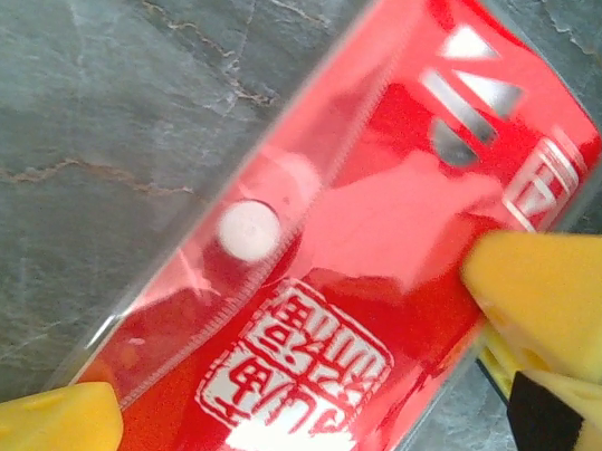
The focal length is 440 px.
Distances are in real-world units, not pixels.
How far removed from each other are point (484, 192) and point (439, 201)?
0.53 inches

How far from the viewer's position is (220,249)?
3.83 inches

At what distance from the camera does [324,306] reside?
104 millimetres

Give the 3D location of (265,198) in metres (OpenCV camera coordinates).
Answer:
(-0.008, -0.006, 0.099)

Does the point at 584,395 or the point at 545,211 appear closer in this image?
the point at 584,395

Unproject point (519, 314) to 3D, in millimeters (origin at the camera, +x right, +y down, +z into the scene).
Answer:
(49, 20, 96)

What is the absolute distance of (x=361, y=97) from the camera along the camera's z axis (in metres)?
0.103

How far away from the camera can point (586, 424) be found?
0.222ft

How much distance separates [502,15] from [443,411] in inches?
4.92

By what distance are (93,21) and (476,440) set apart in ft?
0.553

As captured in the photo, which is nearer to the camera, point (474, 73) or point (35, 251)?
point (35, 251)

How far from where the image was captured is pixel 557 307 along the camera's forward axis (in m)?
0.092

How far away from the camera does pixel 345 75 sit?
0.103 m

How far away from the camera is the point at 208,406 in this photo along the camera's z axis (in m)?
0.098

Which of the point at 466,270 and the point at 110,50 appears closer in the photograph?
the point at 110,50

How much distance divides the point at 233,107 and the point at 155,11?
0.079 feet

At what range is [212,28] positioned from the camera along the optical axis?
0.094m
